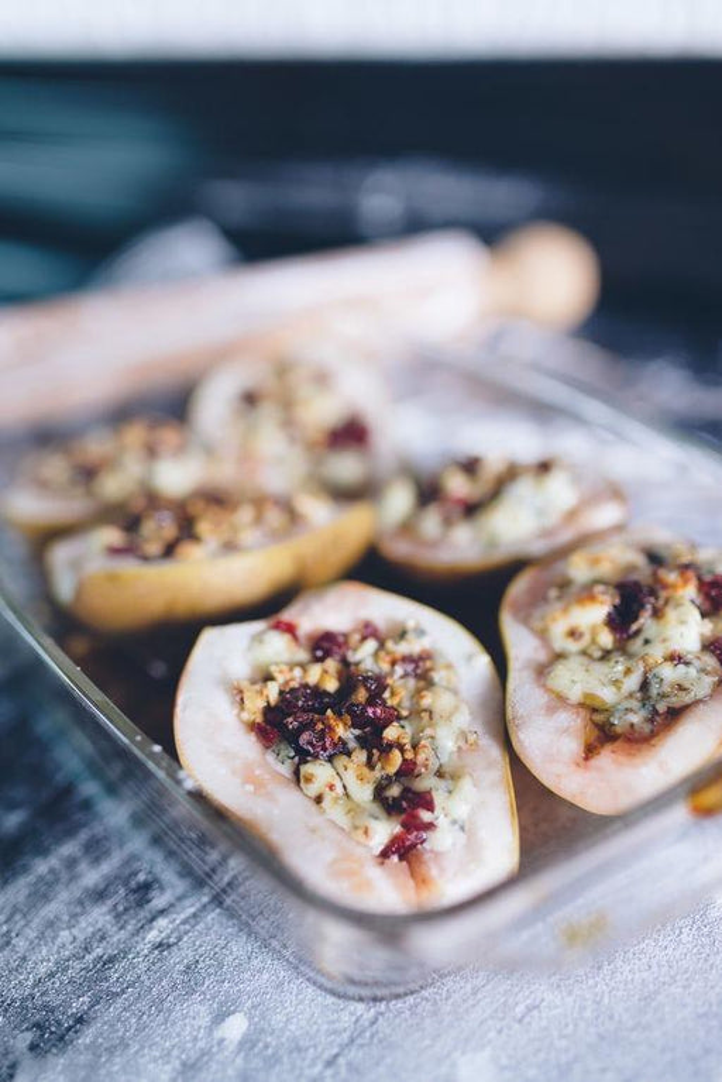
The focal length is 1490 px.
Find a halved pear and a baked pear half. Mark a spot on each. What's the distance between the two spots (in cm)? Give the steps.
Halved pear: pixel (296, 813), depth ≈ 30.1 cm
Baked pear half: pixel (356, 745), depth ≈ 31.0 cm
Difference in the image plane ≈ 1.7 cm
Depth difference = 31.0 − 30.1 = 0.9 cm
Straight-line distance = √(difference in the image plane² + depth difference²) = √(1.7² + 0.9²) = 1.9 cm
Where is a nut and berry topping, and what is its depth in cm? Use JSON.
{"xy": [364, 730], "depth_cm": 31.3}
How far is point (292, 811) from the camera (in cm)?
30.1
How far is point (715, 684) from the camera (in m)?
0.315
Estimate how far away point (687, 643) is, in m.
0.323
